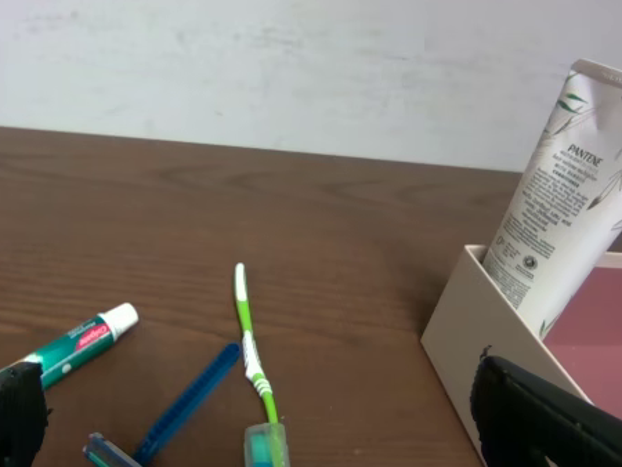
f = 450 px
What is the lateral distance, with direction, from the gripper tips to the tube at pixel [614, 140], in centimetres?
17.7 centimetres right

Would a 25 centimetres advance of the TCP along its approach vector fall short of the tube at pixel [614, 140]? Reply YES or NO.
NO

